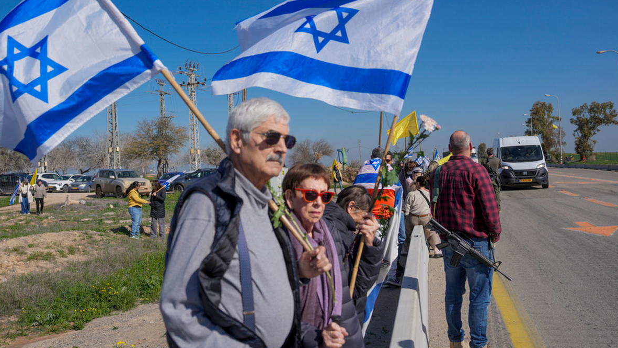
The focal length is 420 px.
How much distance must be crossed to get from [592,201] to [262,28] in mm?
15874

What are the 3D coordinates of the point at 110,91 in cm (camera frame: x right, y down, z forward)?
(-118, -49, 251)

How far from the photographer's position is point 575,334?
176 inches

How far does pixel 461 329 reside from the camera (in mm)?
4079

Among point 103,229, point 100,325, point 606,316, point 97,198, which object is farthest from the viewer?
point 97,198

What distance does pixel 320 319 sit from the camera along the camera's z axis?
208cm

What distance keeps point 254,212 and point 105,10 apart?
5.47 ft

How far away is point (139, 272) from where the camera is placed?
8.22m

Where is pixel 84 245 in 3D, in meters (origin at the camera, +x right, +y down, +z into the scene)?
(-6.09, 1.93, 11.53)

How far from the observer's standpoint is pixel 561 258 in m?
7.53

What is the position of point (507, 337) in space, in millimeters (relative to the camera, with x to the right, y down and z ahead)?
(2125, 1748, 4514)

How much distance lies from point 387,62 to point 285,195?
1.20 m

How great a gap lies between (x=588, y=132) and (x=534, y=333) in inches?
2259

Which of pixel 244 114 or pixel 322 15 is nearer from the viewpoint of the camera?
pixel 244 114

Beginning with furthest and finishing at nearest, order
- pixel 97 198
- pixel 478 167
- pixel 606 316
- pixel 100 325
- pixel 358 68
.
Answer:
1. pixel 97 198
2. pixel 100 325
3. pixel 606 316
4. pixel 478 167
5. pixel 358 68

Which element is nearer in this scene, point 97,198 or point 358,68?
point 358,68

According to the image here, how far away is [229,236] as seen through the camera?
1.56m

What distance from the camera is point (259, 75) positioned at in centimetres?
276

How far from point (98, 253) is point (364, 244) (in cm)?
1024

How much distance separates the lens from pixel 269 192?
6.23 ft

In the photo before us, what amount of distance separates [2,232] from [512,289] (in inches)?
667

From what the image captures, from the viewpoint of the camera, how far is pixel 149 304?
265 inches

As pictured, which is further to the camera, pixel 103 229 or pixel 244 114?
pixel 103 229
